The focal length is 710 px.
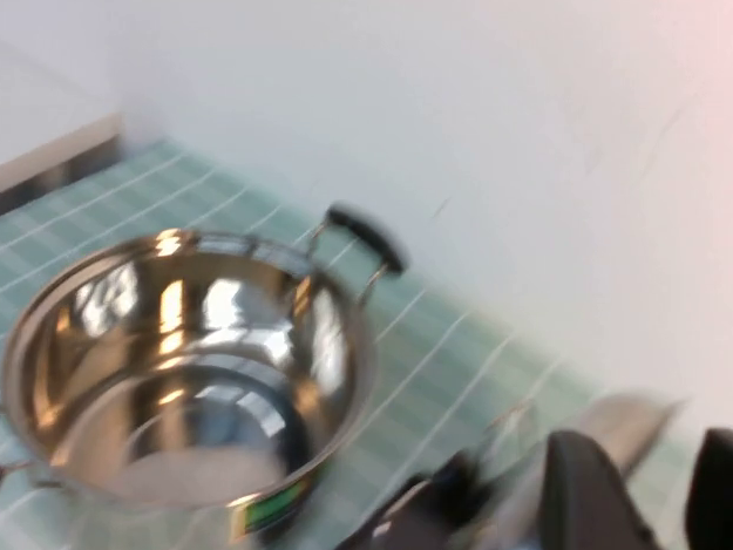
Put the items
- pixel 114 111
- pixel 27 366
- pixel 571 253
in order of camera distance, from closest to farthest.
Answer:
pixel 27 366 → pixel 571 253 → pixel 114 111

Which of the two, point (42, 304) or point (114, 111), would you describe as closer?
point (42, 304)

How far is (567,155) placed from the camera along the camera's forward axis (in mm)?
603

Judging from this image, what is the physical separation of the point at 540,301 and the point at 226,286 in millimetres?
313

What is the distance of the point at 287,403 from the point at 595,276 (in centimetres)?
30.2

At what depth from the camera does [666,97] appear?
1.734 ft

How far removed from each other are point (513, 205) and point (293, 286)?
231mm

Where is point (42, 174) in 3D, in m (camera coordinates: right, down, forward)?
(-0.377, -0.117, 0.838)

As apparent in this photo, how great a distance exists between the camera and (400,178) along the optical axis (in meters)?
0.727

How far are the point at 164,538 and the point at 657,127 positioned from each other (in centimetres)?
44.9

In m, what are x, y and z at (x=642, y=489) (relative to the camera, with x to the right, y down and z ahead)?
(0.234, 0.182, 0.606)

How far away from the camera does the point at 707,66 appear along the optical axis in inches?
19.59

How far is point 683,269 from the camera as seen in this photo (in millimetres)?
600

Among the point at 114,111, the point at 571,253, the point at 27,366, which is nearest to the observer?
the point at 27,366

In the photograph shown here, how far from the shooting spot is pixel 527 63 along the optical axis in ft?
1.903

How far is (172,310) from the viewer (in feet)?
1.854

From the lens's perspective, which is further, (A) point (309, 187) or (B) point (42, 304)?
(A) point (309, 187)

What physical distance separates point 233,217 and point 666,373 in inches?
18.15

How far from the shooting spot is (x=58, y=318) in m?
0.494

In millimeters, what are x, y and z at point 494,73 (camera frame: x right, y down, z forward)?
(107, -169, 602)

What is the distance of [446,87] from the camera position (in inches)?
25.13

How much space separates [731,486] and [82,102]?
0.911 metres
